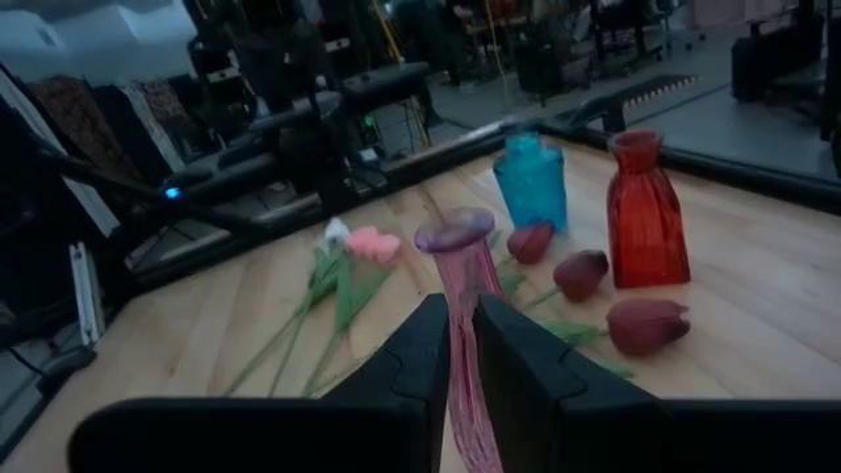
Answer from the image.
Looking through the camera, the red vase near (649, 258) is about 0.31 metres away.
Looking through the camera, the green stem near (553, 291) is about 0.35 metres away.
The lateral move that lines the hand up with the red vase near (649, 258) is 0.15 metres to the right.
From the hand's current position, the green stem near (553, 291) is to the right.
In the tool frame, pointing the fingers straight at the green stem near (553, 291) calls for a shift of 0.10 metres to the right and 0.11 metres down.
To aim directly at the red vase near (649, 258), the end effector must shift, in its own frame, down.
